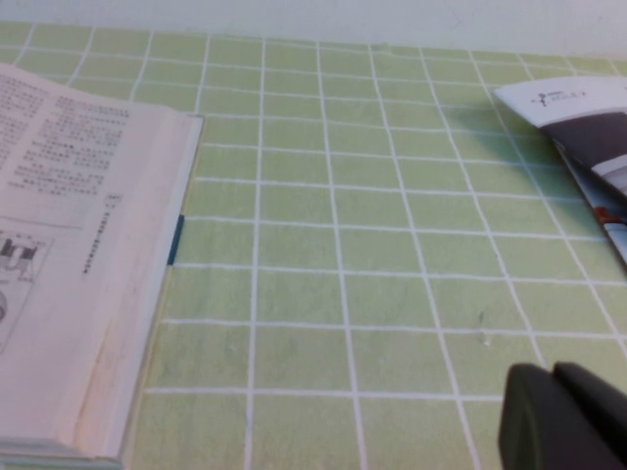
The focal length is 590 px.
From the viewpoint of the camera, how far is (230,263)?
1.152 feet

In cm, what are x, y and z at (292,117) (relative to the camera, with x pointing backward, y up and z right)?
(-47.3, 10.3, -1.5)

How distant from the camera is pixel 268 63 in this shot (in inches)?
20.95

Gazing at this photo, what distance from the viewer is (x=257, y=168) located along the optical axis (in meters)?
0.42

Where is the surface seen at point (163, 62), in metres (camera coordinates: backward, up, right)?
(-0.508, 0.158, -0.126)

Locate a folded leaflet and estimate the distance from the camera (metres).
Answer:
(577, 126), 0.458 metres

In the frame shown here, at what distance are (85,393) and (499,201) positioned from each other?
30.0 cm

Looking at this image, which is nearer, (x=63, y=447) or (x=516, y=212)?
(x=63, y=447)

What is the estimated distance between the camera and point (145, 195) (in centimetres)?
38.1

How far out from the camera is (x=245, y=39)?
559 millimetres

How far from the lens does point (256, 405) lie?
0.941 feet

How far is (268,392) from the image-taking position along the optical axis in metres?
0.29

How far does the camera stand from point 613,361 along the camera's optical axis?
33.4cm

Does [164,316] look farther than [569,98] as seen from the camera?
No

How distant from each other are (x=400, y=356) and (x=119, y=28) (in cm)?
40.5

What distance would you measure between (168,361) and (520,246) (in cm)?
23.9

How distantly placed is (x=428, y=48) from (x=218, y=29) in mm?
207

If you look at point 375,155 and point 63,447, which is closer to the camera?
point 63,447
